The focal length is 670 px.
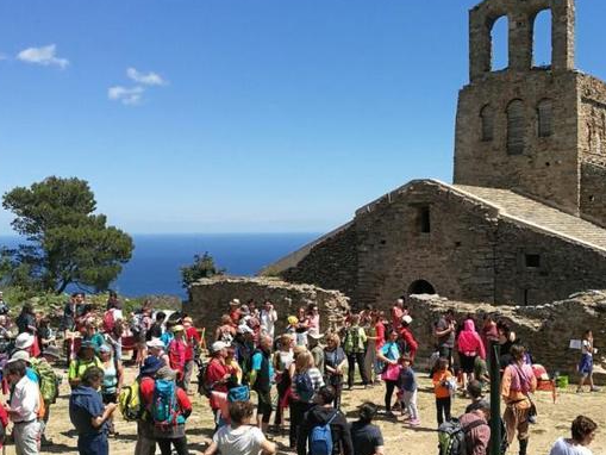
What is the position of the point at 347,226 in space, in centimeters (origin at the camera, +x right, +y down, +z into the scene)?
(148, -2, 2235)

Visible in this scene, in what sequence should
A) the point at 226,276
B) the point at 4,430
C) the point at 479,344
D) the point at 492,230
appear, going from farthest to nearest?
the point at 226,276, the point at 492,230, the point at 479,344, the point at 4,430

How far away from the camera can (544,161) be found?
2459 centimetres

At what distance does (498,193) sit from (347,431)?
58.1 ft

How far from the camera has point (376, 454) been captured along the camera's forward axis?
6795 millimetres

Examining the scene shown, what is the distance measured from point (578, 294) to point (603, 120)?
1241 cm

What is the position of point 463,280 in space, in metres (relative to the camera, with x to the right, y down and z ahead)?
(4.82, 1.59, 19.74)

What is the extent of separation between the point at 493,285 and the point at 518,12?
1183 centimetres

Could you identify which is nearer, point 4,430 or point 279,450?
point 4,430

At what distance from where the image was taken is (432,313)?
56.1 ft

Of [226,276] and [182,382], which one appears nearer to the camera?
[182,382]

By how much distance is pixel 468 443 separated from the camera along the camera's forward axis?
6.49 meters

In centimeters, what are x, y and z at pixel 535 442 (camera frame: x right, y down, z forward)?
(368, 342, 1030)

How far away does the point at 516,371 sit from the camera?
30.2 feet

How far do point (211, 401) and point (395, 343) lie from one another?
463 cm

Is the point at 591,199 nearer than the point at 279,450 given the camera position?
No

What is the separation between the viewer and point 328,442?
6.69 m

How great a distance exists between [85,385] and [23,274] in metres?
42.2

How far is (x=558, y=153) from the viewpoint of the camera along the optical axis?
24283 millimetres

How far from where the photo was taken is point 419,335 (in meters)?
17.3

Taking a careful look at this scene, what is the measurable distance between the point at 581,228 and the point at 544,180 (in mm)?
4254

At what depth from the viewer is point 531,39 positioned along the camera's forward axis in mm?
25087

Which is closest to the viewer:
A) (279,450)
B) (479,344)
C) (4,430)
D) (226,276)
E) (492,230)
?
(4,430)
